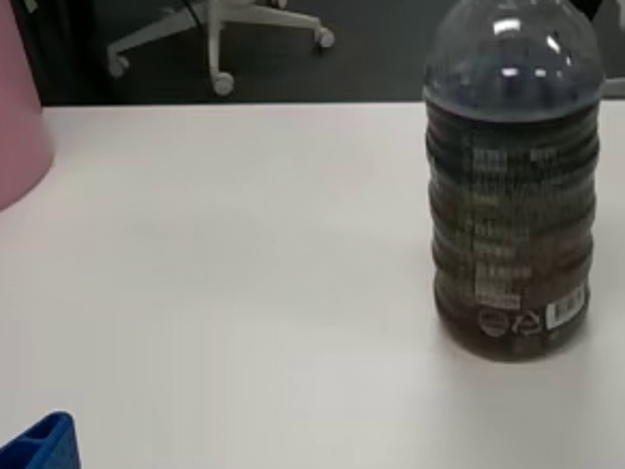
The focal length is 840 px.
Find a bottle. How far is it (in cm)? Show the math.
Location: (510, 95)
Edges: (429, 130), (596, 130)
Apparent size = 596 - 429 = 167 px
Actual size ≈ 6.2 cm
Distance from the camera = focal length * actual size / apparent size = 840 * 6.2 / 167 = 31.2 cm
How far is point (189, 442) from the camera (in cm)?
33.3
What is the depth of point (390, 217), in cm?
45.5
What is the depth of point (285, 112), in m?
0.566
